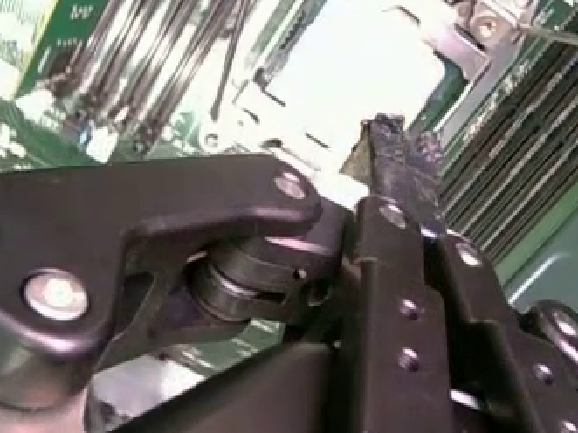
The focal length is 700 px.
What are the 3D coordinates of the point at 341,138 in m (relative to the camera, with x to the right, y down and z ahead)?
(0.017, -0.025, 0.225)

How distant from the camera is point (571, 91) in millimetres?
214

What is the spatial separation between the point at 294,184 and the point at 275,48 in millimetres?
111

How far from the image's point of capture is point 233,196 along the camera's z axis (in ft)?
0.339

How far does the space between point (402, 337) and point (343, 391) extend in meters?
0.013

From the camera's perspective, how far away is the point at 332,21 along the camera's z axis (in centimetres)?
20.7

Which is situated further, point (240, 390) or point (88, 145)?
point (88, 145)

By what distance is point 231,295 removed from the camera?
10.8cm

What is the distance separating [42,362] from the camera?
0.222 feet

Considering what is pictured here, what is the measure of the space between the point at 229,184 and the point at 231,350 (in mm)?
184

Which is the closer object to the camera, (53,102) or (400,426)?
(400,426)

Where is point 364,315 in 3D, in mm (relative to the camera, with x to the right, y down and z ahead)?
(10, 13, 88)

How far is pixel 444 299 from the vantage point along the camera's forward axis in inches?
4.39

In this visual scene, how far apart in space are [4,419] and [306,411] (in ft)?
0.102

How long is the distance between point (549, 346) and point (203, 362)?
20.1 centimetres

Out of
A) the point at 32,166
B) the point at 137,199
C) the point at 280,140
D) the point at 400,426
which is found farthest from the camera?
the point at 32,166

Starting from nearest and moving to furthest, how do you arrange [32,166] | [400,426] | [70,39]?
[400,426], [70,39], [32,166]

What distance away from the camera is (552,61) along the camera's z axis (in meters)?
0.210

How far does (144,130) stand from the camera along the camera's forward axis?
0.234 metres

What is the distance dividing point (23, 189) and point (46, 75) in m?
0.138

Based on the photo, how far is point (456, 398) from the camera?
3.67 inches

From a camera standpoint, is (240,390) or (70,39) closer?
(240,390)

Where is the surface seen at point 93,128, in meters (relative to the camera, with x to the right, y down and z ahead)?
(-0.062, -0.028, 0.225)
